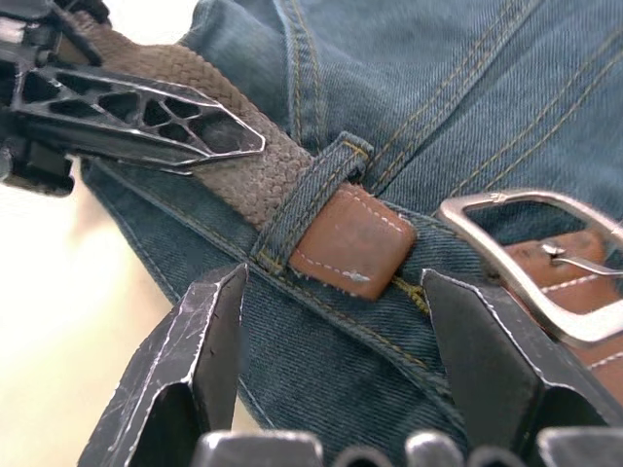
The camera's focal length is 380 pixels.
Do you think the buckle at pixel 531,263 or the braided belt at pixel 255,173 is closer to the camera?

The buckle

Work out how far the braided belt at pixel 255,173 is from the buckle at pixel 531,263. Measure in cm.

8.2 cm

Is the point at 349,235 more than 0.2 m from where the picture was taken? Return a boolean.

False

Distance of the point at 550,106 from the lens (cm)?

11.8 cm

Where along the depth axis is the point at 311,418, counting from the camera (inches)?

4.2 in

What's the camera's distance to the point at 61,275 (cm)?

16.0 cm

